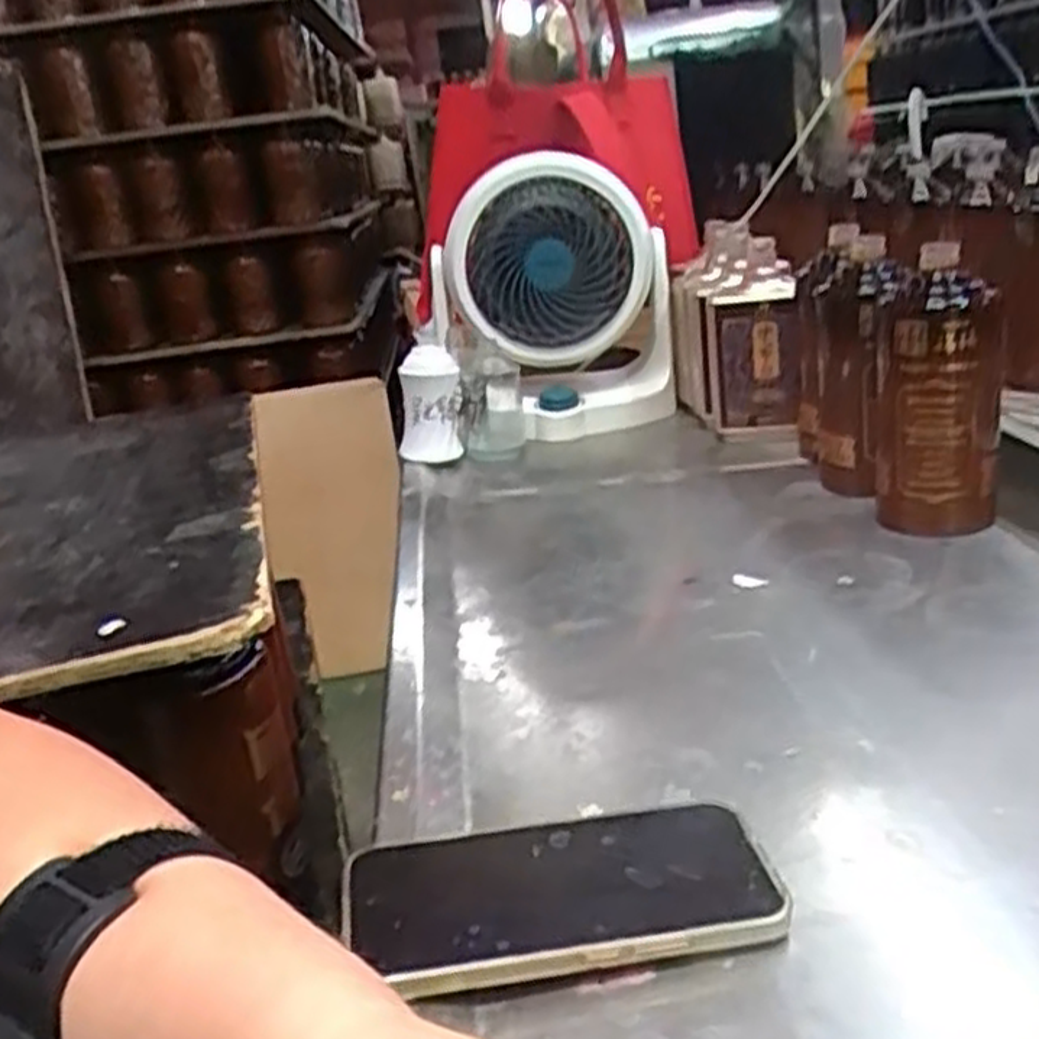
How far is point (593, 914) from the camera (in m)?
0.384
